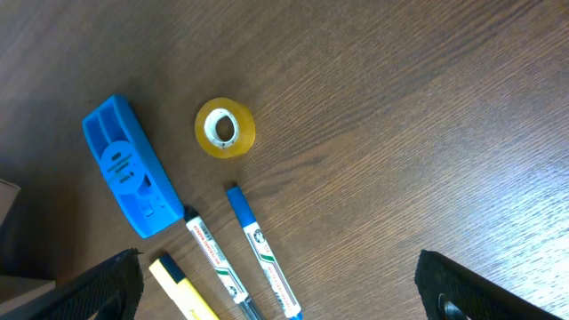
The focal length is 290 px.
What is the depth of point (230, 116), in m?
0.265
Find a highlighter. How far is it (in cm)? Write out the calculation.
Location: (182, 289)
Endpoints: (172, 301), (192, 285)
Apparent span = sqrt((192 - 172)**2 + (301 - 285)**2) = 26 px
True span ~ 2.6 cm
Distance from the camera = focal length * true span / apparent span = 290 * 2.6 / 26 = 29.0 cm
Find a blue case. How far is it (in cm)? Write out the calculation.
Location: (129, 167)
Endpoints: (98, 107), (163, 229)
Apparent span = sqrt((163 - 98)**2 + (229 - 107)**2) = 138 px
True span ~ 14.5 cm
Distance from the camera = focal length * true span / apparent span = 290 * 14.5 / 138 = 30.5 cm
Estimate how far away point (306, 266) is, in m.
0.273
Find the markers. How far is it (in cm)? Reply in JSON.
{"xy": [262, 253], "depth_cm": 26.8}
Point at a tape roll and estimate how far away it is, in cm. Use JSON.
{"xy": [225, 128], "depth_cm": 28.5}
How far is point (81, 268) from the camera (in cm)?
34.6
